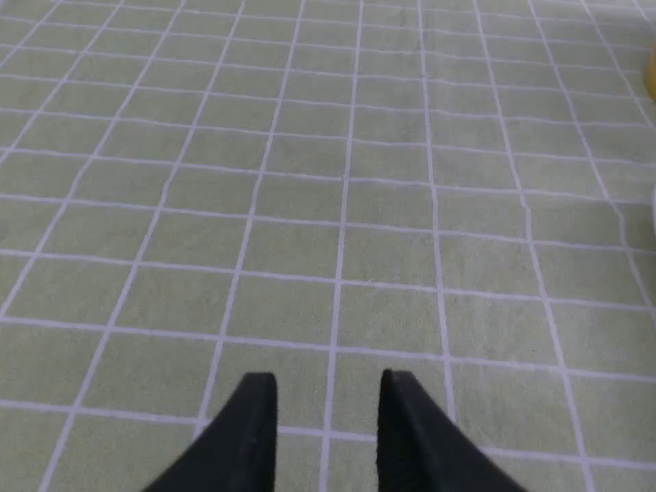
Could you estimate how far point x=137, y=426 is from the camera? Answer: 23.1 cm.
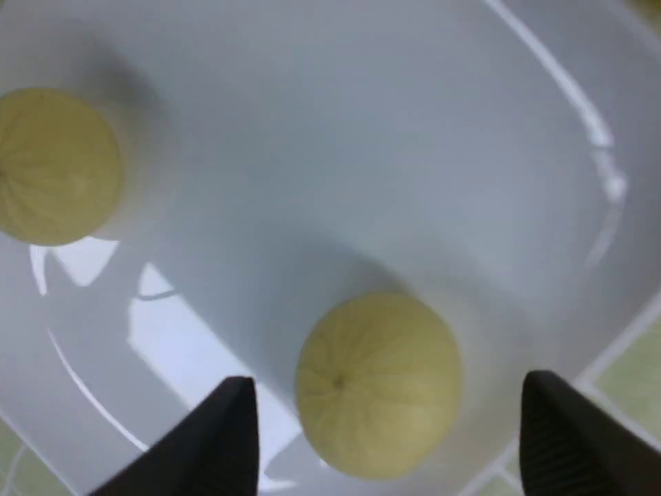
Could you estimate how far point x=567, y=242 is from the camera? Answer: 17.9 cm.
